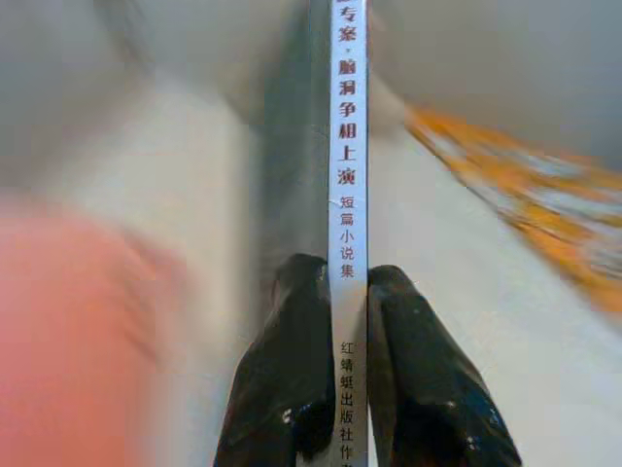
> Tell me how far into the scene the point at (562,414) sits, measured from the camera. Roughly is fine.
~411 millimetres
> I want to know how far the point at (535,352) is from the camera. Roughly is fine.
~483 millimetres
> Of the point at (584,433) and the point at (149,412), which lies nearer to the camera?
the point at (149,412)
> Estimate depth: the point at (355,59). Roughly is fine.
~91 millimetres
